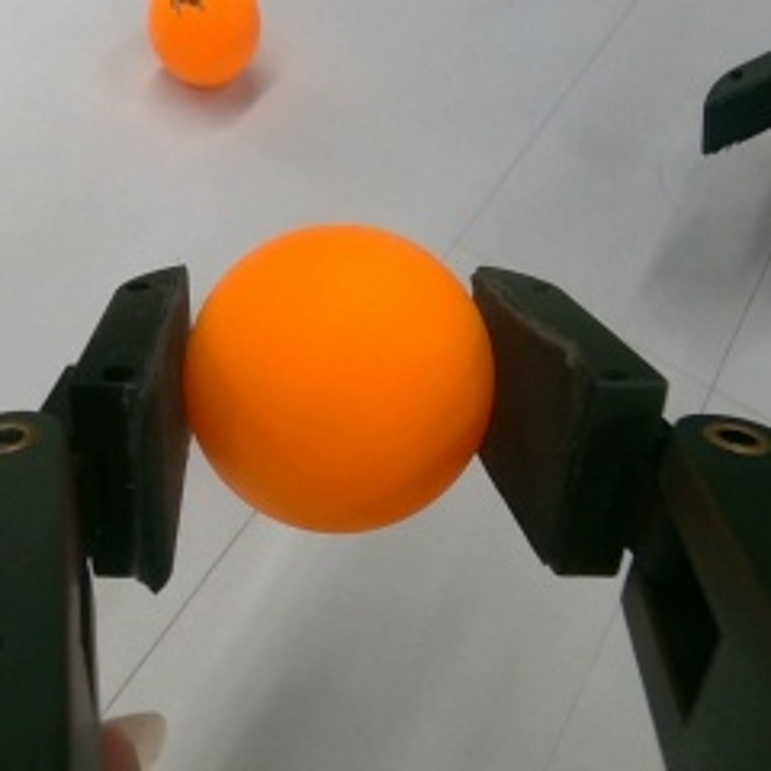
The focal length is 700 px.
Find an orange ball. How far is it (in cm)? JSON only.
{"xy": [213, 59], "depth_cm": 24.2}
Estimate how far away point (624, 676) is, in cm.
17.5
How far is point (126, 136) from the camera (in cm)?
25.1
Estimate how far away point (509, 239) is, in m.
0.24
